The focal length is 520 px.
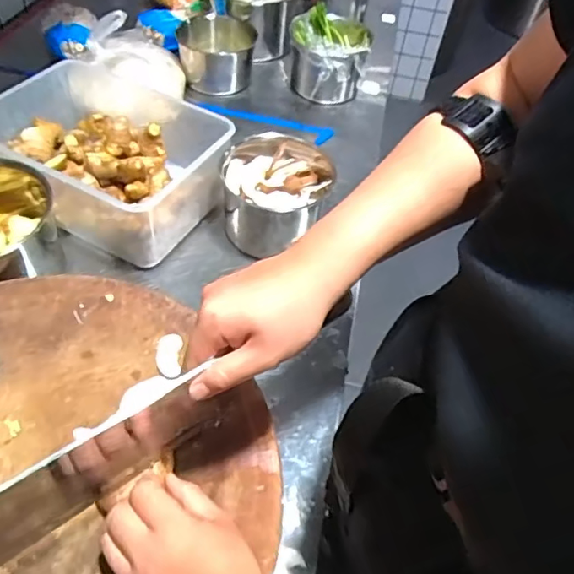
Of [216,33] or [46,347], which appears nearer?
[46,347]

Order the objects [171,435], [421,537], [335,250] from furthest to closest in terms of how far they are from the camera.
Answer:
1. [171,435]
2. [335,250]
3. [421,537]

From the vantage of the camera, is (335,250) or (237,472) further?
(237,472)

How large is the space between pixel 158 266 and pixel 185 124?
272mm

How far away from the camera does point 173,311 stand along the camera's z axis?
0.563 m

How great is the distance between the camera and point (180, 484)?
435mm

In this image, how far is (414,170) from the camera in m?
0.388

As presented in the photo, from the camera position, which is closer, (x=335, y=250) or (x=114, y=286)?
(x=335, y=250)

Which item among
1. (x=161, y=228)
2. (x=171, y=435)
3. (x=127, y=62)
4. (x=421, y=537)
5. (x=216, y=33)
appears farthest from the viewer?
(x=216, y=33)

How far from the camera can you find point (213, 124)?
2.714 feet

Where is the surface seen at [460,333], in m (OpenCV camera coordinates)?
(0.090, 0.023, 0.275)

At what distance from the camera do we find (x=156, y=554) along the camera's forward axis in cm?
37.1

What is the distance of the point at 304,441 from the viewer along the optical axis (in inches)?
22.52

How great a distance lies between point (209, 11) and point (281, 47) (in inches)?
6.27

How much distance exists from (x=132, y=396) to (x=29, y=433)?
0.299 feet

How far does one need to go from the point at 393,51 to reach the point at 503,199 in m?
2.087

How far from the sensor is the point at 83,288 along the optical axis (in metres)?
0.568

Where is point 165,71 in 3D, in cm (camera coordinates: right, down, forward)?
(-21.4, -38.2, 89.1)

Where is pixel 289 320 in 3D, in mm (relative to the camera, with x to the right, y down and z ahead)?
(1, 22, 365)

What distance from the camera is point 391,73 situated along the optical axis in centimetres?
219.5

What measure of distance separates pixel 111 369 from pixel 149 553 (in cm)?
19.2

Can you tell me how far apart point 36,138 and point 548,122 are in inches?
26.81

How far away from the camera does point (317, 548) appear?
0.498 m
